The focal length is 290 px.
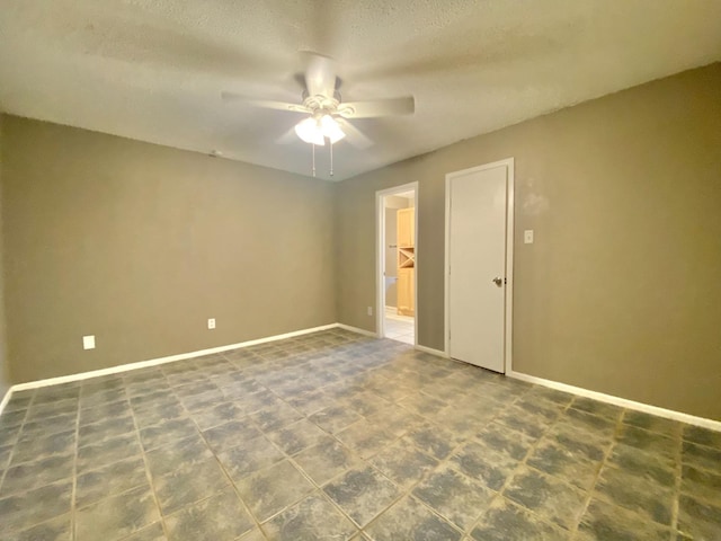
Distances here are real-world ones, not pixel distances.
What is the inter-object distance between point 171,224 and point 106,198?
0.60 m

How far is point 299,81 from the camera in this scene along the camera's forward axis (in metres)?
2.07

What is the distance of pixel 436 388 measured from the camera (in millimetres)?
2646

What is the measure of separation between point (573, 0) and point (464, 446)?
2.50m

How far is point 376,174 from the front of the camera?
4.16 m

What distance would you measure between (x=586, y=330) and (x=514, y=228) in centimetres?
107

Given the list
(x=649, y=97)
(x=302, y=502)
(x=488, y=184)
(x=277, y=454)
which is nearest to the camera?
(x=302, y=502)

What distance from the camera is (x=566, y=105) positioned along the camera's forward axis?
2451mm

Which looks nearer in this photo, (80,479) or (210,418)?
(80,479)

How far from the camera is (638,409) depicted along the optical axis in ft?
7.27

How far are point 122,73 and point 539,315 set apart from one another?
3.77 m

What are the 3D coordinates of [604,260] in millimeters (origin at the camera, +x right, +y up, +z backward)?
(1961, 77, -2348)

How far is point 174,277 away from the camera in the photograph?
11.1 feet

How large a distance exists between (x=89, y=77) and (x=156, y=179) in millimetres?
1337

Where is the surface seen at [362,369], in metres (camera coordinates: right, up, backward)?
(0.02, -1.05, -3.10)

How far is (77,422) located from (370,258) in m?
3.41

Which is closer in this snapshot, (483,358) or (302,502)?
(302,502)

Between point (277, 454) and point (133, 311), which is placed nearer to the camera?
point (277, 454)

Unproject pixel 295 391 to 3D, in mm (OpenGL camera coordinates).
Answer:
(-579, -1082, -2609)

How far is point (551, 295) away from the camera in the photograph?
2.63 m

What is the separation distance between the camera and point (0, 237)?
2496 millimetres

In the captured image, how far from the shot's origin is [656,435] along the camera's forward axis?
6.26 ft

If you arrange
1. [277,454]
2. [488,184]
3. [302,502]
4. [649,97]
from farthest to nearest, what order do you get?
[488,184], [649,97], [277,454], [302,502]
